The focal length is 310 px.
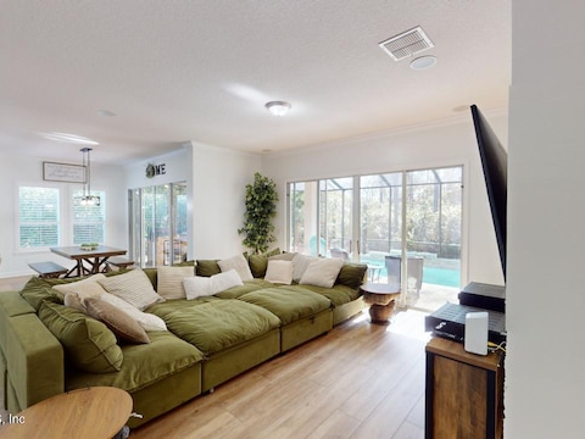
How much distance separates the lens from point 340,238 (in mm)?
5195

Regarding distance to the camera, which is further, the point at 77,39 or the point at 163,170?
the point at 163,170

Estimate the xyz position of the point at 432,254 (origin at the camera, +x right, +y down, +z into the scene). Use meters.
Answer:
(1.92, 0.48, 4.17)

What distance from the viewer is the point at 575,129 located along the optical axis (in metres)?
0.29

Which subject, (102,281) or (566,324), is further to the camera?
(102,281)

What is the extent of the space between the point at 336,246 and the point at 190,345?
3312 mm

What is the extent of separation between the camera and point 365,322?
3910mm

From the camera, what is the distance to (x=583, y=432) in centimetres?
30

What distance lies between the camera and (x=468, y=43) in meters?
2.16

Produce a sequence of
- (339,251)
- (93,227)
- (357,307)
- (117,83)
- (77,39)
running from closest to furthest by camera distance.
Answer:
(77,39), (117,83), (357,307), (339,251), (93,227)

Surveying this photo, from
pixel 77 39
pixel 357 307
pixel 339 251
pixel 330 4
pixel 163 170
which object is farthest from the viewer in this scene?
pixel 163 170

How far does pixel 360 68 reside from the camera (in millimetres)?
2540

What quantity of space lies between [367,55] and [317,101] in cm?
99

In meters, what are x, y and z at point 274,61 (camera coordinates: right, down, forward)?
(-0.13, -1.24, 2.44)

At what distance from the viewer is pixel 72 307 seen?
2262 millimetres

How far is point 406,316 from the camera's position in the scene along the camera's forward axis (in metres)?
4.06

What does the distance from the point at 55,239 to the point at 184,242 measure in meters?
3.50

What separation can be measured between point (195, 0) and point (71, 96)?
2201 millimetres

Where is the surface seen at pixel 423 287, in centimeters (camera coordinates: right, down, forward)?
(188, 97, 435)

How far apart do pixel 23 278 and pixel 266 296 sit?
5.88 m

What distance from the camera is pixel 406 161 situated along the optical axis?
14.1ft

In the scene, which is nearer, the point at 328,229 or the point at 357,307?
the point at 357,307

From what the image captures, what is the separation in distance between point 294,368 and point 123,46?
115 inches
